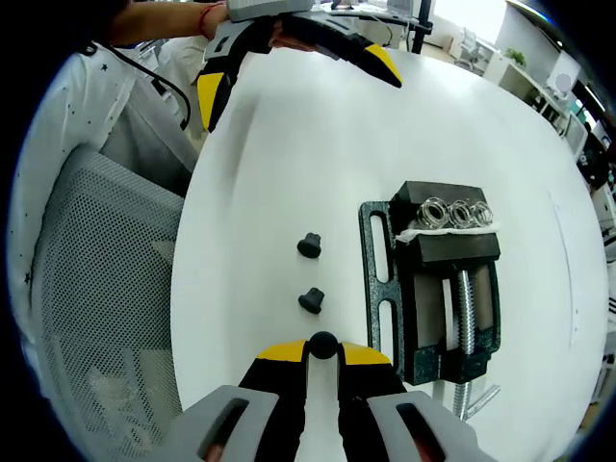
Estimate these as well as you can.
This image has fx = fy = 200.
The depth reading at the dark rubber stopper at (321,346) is 10 cm.
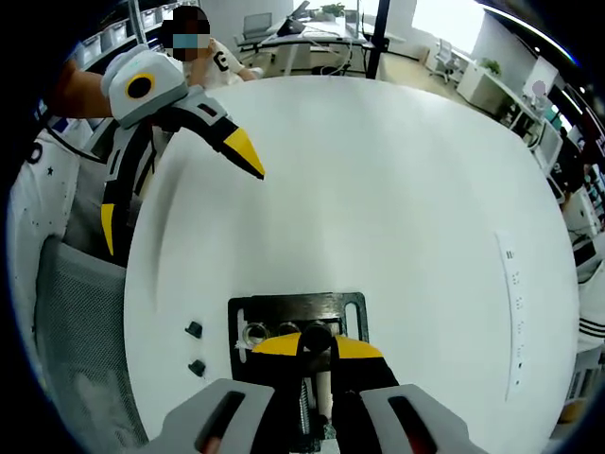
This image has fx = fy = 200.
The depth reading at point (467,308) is 18 cm.
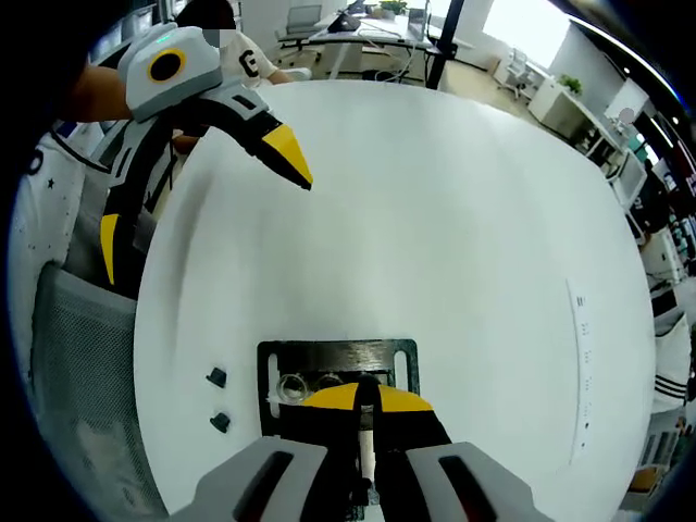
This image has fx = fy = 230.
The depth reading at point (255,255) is 21 cm.
